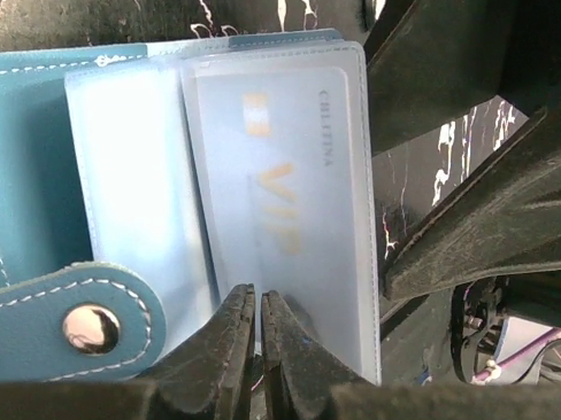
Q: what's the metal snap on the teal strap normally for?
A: It fastens the strap to keep the wallet closed.
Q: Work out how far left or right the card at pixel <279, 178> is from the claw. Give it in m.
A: Estimate: 0.007 m to the right.
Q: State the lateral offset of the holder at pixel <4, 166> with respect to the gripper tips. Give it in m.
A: That's 0.052 m to the left.
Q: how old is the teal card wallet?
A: can't tell from the photo
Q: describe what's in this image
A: A teal stitched card wallet with clear sleeves lies open on a dark streaked surface, a pale VIP card in one sleeve, with black gripper parts around it.
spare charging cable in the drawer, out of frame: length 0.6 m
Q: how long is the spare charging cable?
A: The spare charging cable is 0.6 m long.
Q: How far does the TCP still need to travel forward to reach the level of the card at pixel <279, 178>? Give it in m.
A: 0.015 m along the approach axis.
